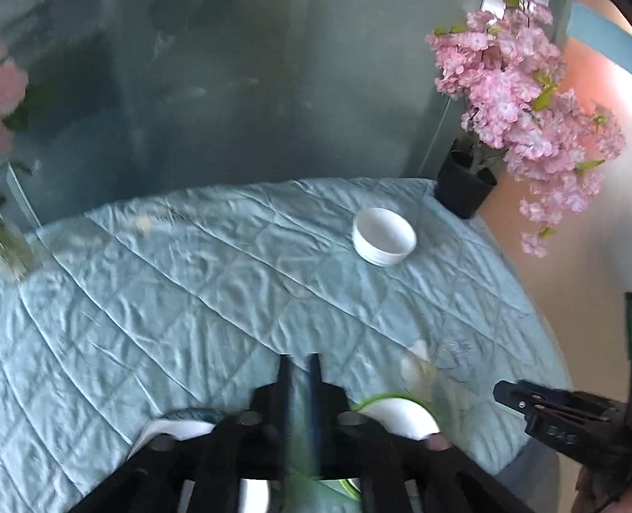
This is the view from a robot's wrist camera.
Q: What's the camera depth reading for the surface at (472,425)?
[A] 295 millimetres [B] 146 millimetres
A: A
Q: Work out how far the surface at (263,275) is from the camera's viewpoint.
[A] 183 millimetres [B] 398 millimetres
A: B
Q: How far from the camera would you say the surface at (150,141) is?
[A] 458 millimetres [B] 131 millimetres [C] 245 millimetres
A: A
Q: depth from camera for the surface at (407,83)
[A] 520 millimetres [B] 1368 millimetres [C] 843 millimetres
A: A
